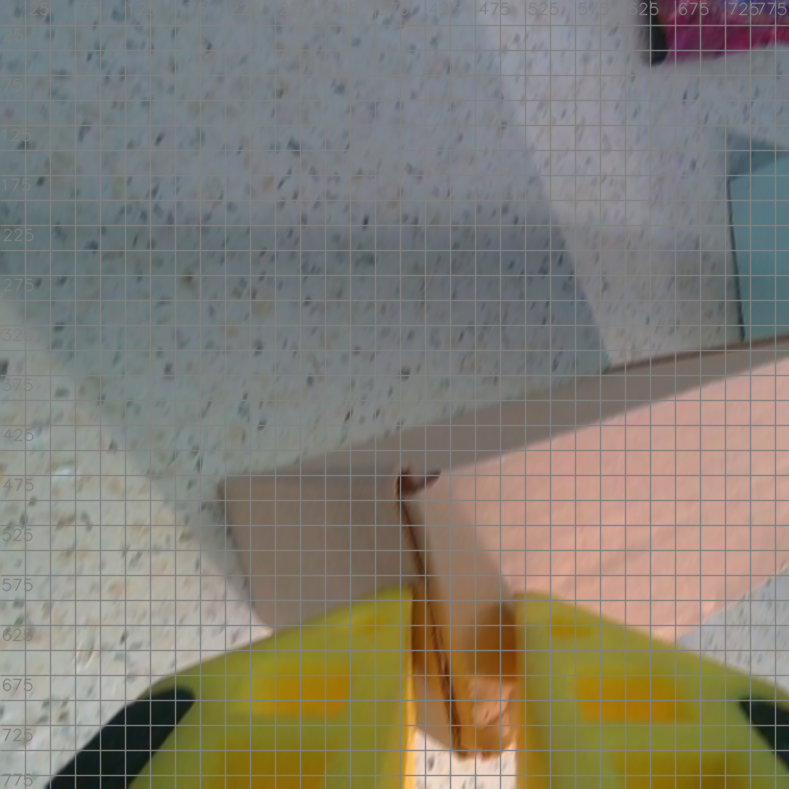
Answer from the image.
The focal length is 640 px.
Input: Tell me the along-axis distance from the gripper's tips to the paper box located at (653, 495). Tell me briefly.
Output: Around 1.0in to go.
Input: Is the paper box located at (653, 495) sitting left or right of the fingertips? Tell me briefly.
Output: My answer: right.
